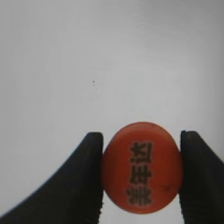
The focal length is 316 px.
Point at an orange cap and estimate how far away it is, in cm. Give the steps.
Location: (141, 168)
Endpoints: (139, 122), (144, 214)
Apparent size = √((144 − 139)² + (214 − 122)²) = 92 px
Real size ≈ 3.0 cm
Distance = focal length × real size / apparent size = 316 × 3.0 / 92 = 10.3 cm
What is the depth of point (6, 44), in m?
0.253
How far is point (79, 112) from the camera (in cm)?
26.4
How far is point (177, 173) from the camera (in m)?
0.104
